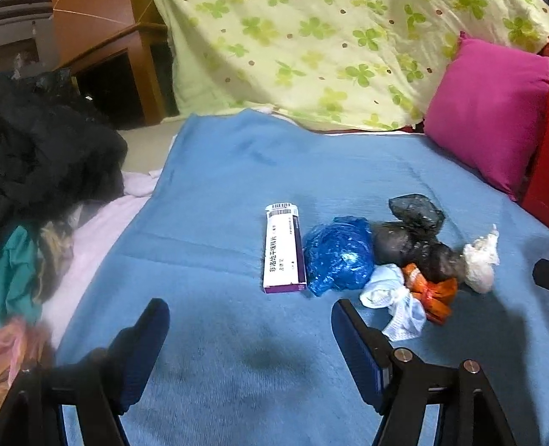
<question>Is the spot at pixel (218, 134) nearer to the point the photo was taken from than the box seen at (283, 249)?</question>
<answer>no</answer>
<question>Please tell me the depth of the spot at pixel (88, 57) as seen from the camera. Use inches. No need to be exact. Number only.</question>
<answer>24</answer>
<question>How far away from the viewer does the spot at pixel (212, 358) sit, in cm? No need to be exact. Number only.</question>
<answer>21</answer>
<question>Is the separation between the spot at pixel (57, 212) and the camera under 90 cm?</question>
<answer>yes</answer>
